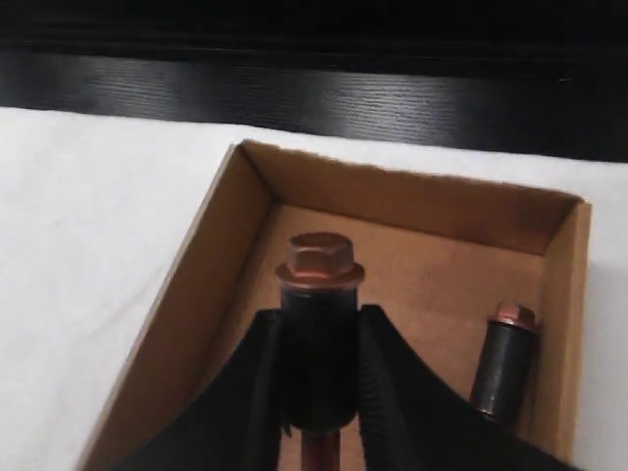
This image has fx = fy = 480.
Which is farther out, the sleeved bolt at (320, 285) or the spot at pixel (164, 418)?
The spot at pixel (164, 418)
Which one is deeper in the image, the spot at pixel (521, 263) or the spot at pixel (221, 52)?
The spot at pixel (221, 52)
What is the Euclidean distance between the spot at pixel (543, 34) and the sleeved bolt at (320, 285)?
9.0 inches
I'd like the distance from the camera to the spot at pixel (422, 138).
9.8 inches
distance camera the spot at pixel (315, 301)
4.4 inches
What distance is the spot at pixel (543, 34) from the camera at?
10.5 inches
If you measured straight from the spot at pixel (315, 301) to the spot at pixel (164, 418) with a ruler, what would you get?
4.8 inches
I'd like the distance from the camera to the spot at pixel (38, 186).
10.8 inches
